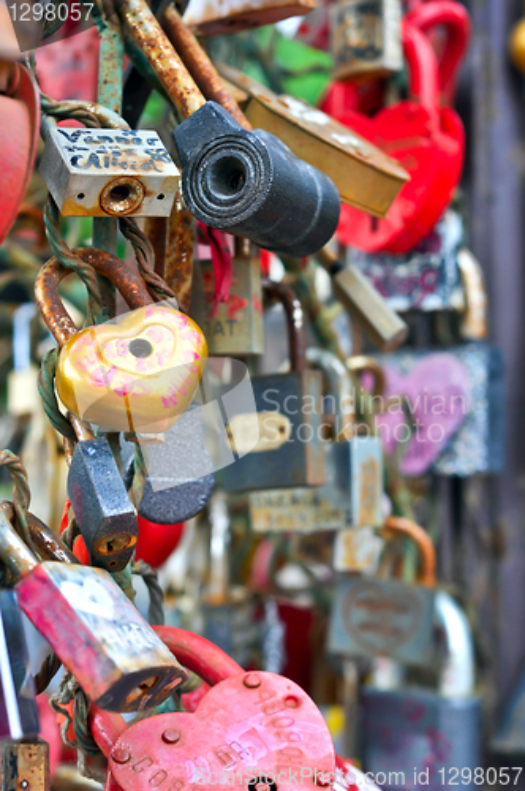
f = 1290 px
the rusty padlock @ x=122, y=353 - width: 6 cm
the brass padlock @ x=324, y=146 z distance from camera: 46 cm
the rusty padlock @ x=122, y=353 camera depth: 36 cm
